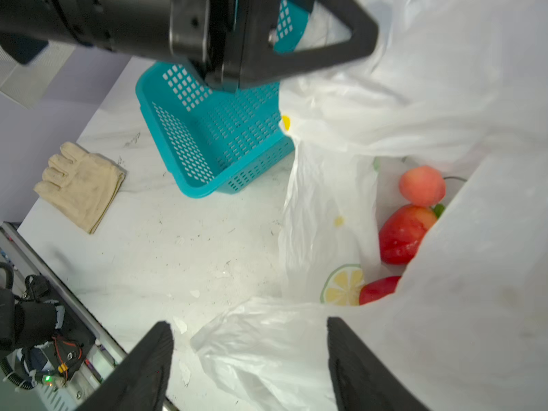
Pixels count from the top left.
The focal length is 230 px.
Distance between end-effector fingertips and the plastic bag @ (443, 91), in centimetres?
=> 13.9 centimetres
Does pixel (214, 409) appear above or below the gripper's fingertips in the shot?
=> below
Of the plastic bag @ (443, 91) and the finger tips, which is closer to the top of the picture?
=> the plastic bag @ (443, 91)
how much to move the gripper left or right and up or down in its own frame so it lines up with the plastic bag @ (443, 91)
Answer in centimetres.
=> right: 9.7 centimetres, up: 8.0 centimetres
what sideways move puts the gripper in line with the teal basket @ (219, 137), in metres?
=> left: 0.045 metres
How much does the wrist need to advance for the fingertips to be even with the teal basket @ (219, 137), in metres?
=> 0.370 metres
